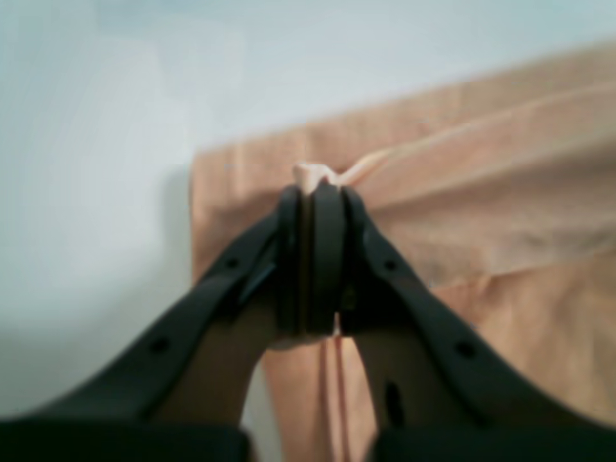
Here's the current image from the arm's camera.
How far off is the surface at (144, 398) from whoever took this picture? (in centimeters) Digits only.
5.2
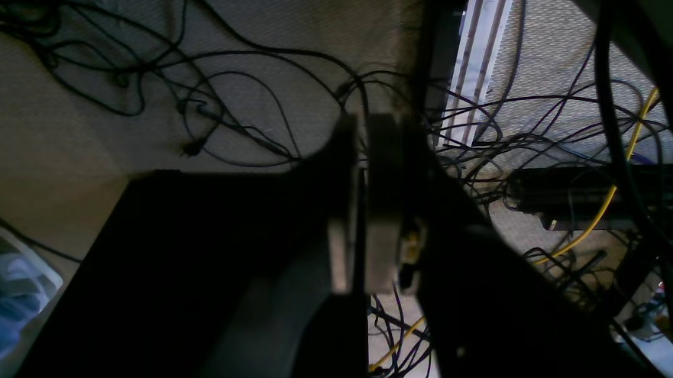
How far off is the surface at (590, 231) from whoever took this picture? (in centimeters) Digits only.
93.1
